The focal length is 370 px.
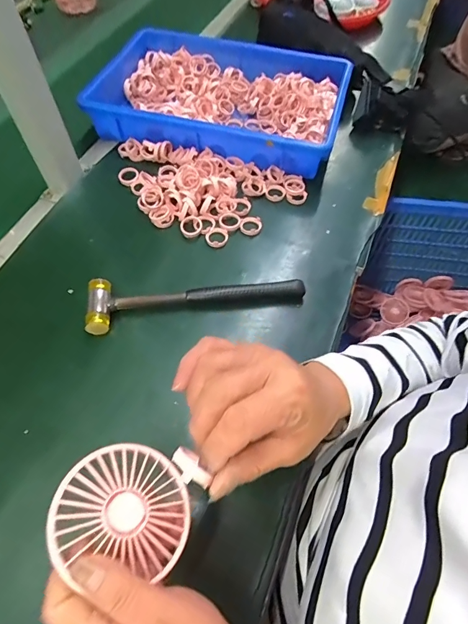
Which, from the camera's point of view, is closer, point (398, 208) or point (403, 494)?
point (403, 494)

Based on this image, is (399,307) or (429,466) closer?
(429,466)

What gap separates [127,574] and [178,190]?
1.352 feet

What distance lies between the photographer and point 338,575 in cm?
23.9

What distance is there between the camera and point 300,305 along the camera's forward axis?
43.8 centimetres

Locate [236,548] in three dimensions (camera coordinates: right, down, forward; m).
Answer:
(0.002, 0.207, 0.326)

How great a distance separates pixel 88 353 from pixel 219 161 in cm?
30.9

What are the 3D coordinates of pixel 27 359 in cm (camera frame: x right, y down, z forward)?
(-22.3, 5.1, 40.2)

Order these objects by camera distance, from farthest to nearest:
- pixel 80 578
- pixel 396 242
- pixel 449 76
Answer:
pixel 449 76 > pixel 396 242 > pixel 80 578

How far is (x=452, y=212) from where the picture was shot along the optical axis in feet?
3.30

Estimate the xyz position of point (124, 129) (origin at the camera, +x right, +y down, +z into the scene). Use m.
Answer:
(-0.158, -0.263, 0.538)

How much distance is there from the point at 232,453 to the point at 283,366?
0.06m

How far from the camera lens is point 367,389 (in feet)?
0.93

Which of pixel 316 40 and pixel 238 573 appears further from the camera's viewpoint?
pixel 316 40

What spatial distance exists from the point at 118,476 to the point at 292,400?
133 mm

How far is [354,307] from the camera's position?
1241 mm

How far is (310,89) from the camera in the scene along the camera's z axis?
1.927ft

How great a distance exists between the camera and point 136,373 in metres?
0.41

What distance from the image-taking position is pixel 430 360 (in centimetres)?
34.1

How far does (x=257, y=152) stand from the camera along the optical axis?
1.679 feet

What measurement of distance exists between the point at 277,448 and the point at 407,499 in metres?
0.09

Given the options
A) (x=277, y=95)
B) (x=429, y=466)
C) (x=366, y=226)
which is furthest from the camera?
(x=277, y=95)

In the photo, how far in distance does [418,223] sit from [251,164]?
72.9cm
